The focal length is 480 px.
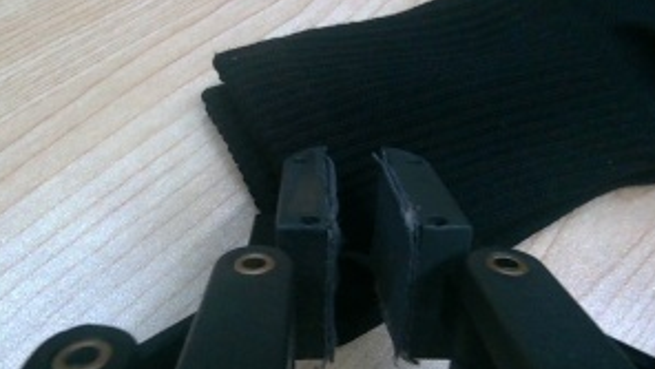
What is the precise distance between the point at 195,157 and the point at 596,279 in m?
0.108

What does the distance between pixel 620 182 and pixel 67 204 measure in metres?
0.142

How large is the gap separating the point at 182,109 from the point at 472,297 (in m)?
0.098

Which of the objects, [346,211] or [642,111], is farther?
[642,111]

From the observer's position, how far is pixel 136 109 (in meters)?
0.134

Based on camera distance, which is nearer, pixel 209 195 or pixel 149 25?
pixel 209 195

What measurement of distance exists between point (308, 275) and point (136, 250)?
60mm

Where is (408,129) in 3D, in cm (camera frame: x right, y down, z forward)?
(2.0, -1.4, 12.2)

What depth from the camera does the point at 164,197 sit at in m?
0.123

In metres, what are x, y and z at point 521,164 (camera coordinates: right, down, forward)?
(0.048, -0.005, 0.121)

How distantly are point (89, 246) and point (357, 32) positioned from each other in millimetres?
96

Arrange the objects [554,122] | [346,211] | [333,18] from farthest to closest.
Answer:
[333,18] → [554,122] → [346,211]

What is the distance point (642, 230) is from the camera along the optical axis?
132 millimetres

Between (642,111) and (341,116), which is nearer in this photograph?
(341,116)

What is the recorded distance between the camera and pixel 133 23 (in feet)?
0.486

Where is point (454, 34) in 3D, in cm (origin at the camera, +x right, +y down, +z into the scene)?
(4.0, -4.8, 15.3)

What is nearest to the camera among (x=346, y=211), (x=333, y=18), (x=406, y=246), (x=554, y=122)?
(x=406, y=246)

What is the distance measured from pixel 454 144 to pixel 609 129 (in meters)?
0.047

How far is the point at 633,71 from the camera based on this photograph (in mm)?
154

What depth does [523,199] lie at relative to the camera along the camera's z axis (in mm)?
114

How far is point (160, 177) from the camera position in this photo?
0.411 ft

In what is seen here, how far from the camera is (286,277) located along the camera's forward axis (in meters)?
0.067

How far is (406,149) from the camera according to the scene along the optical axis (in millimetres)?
119
